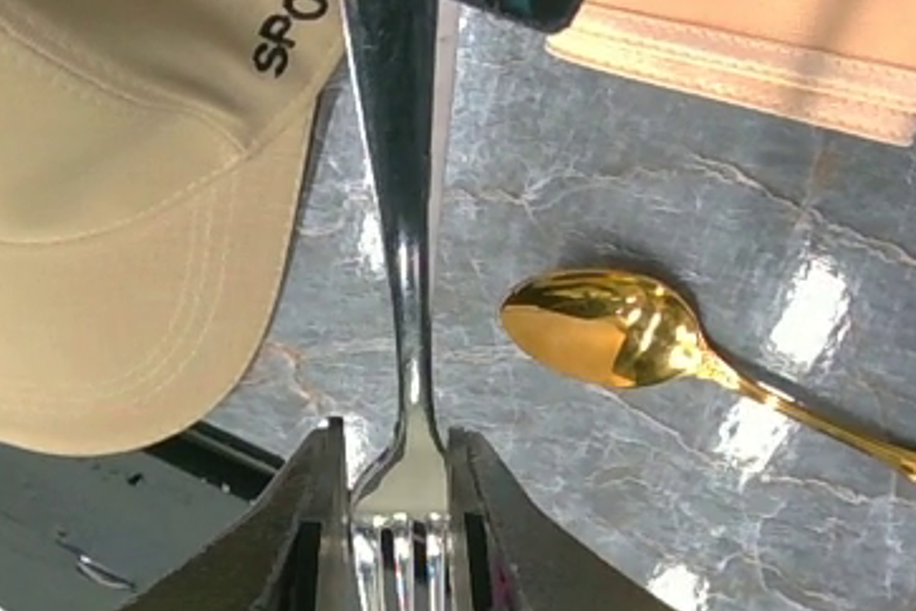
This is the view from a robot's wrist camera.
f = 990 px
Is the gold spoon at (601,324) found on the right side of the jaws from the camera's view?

Yes

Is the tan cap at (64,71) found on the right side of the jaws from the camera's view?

No

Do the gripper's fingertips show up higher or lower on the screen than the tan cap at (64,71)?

In the camera image, the gripper's fingertips appear lower than the tan cap at (64,71).

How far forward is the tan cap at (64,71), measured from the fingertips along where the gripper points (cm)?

Roughly 9.5 centimeters ahead of the tips.

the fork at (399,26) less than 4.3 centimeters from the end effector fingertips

No

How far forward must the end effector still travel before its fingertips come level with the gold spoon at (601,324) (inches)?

The gold spoon at (601,324) is 3.2 inches ahead.

